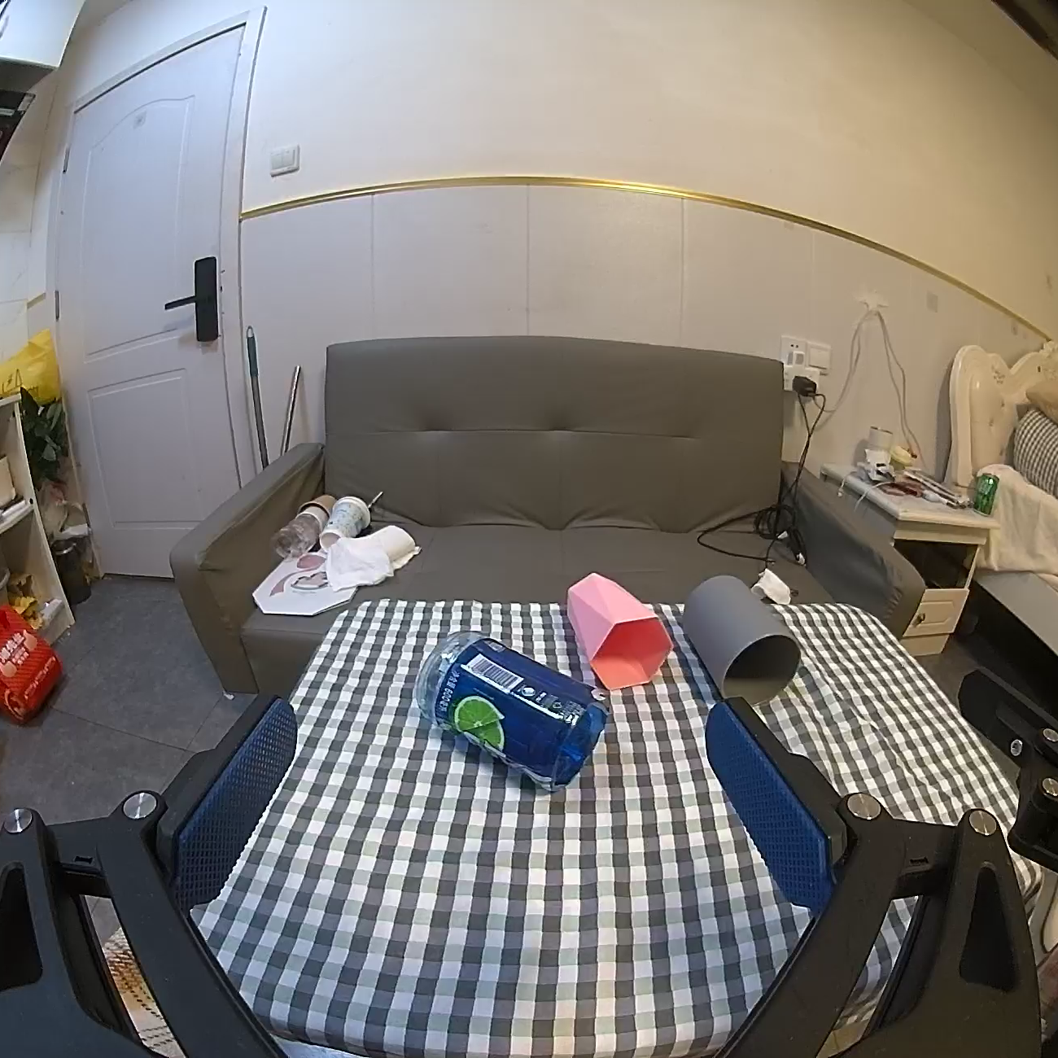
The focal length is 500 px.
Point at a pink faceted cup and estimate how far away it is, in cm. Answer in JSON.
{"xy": [620, 640], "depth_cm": 38.8}
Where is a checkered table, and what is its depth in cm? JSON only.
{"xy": [478, 896], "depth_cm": 22.0}
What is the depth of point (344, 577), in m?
0.932
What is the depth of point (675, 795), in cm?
28.0
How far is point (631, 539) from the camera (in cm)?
111.7
